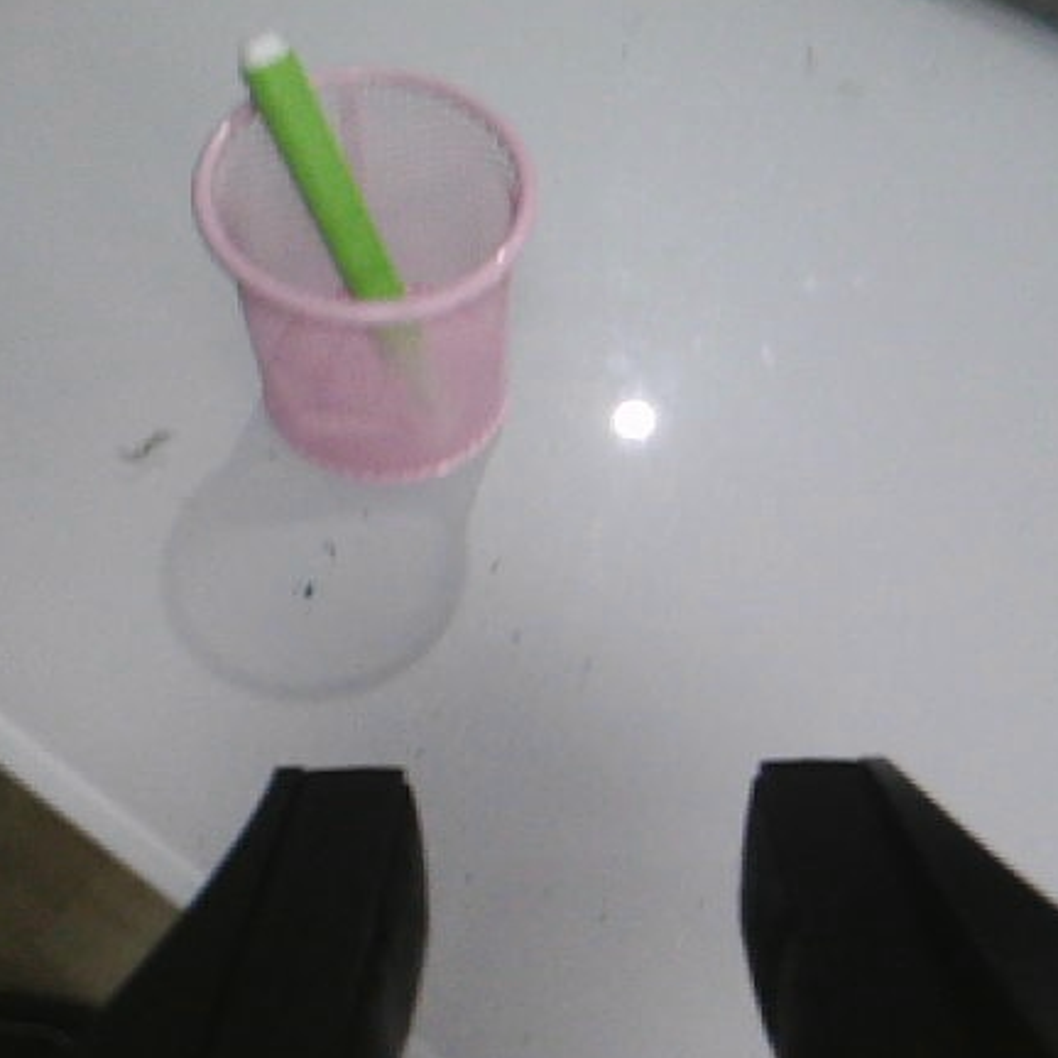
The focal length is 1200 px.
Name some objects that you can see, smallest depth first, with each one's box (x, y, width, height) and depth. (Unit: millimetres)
- green marker: [242, 32, 165, 267], 315 mm
- pink mesh cup: [193, 71, 341, 411], 340 mm

